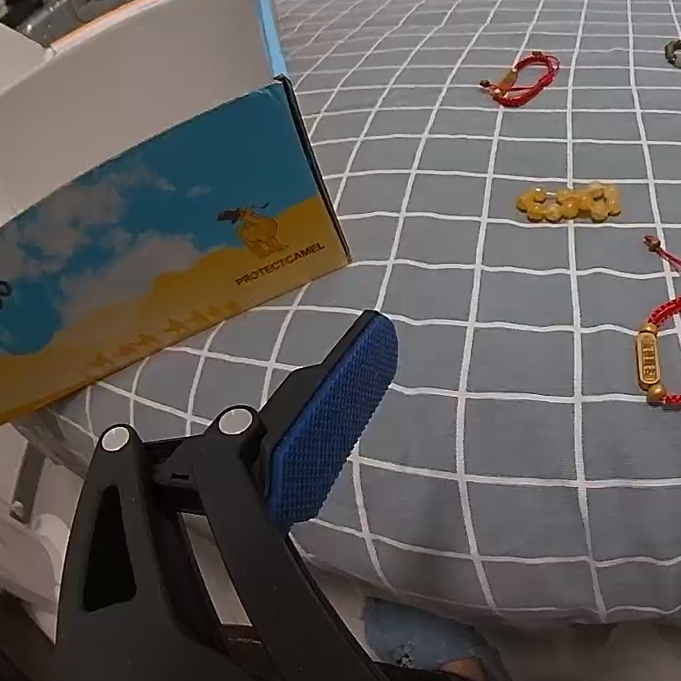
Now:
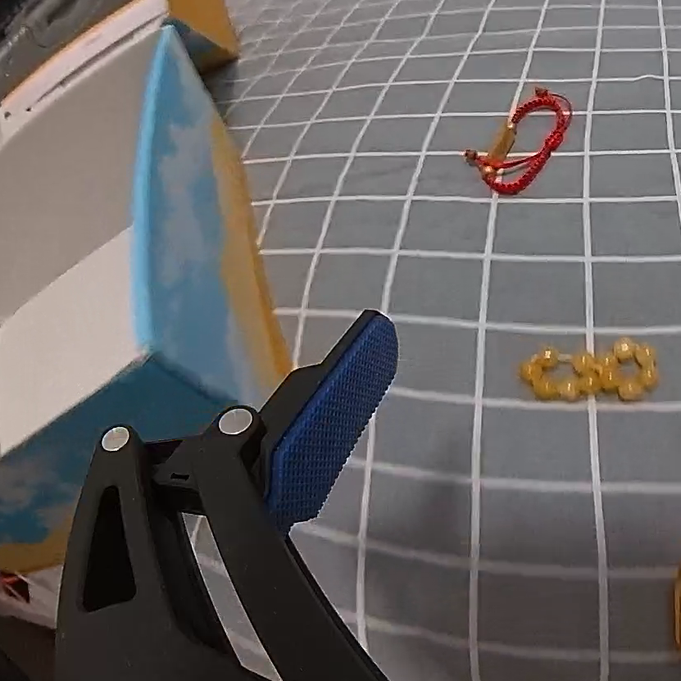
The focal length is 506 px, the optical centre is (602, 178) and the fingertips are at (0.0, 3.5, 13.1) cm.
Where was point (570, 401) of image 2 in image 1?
[554, 222]
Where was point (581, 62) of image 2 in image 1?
[567, 40]
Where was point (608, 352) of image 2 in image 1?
[583, 192]
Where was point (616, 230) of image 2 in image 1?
[591, 127]
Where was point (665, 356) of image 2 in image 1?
[625, 196]
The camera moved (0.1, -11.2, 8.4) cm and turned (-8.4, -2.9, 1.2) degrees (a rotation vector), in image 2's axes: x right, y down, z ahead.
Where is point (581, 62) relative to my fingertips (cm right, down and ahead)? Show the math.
In image 1: (567, 40)
Lens distortion: small
Corrected for the turn = (567, 40) rotated by (8.4, 2.9, -1.2) degrees = (588, -43)
Disparity in y = -43 - 62 = -105 px
Pixels from centre = -43 - 178 = -221 px
Depth = (focal length * move down - pixels from centre * move ahead) / disparity = (506 * (-11.2) - (-221) * 8.4) / (-105) = (-5667.2 - (-1856.4)) / (-105) = -3810.8 / (-105) = 36.3 cm
Right of the camera ~ -1.5 cm
Down from the camera ~ -8.5 cm
From the fingertips = (right, down, depth) - fingertips = (-1.5, -8.5, 36.3) - (0.0, 3.5, 13.1) = (-1.5, -12.0, 23.2) cm
Between the fingers? no
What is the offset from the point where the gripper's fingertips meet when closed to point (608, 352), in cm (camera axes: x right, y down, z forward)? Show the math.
In image 1: (583, 192)
Lens distortion: small
Corrected for the turn = (583, 192) rotated by (8.4, 2.9, -1.2) degrees = (608, 118)
Disparity in y = 118 - 352 = -234 px
Pixels from centre = 118 - 178 = -60 px
Depth = (focal length * move down - pixels from centre * move ahead) / disparity = (506 * (-11.2) - (-60) * 8.4) / (-234) = (-5667.2 - (-504)) / (-234) = -5163.2 / (-234) = 22.1 cm
Right of the camera ~ 0.3 cm
Down from the camera ~ 7.9 cm
From the fingertips = (right, down, depth) - fingertips = (0.3, 7.9, 22.1) - (0.0, 3.5, 13.1) = (0.3, 4.4, 9.0) cm
Between the fingers? no
